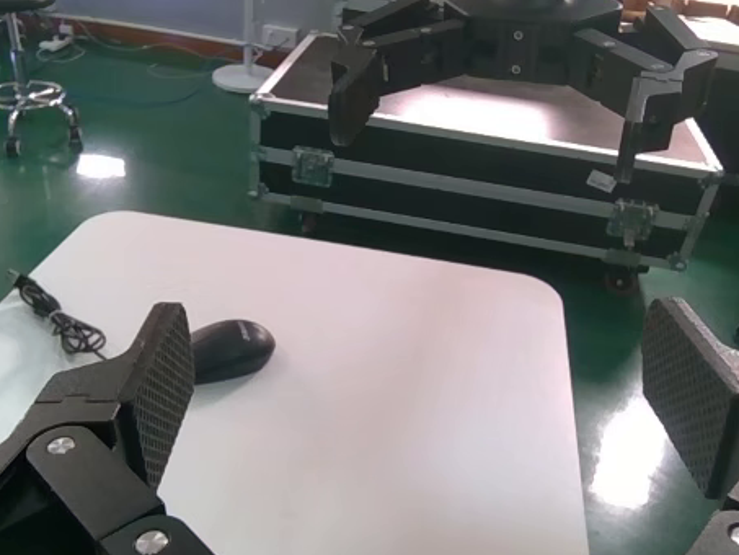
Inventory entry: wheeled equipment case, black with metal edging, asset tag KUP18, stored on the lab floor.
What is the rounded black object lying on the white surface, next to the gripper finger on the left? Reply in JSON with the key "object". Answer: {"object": "computer mouse"}
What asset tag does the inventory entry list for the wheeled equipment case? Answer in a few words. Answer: KUP18
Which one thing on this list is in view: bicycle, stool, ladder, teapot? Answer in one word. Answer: Stool
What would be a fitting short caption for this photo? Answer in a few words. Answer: Robot grippers around a white table
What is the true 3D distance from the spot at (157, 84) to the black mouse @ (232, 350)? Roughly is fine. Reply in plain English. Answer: Best guess: 2.8 m.
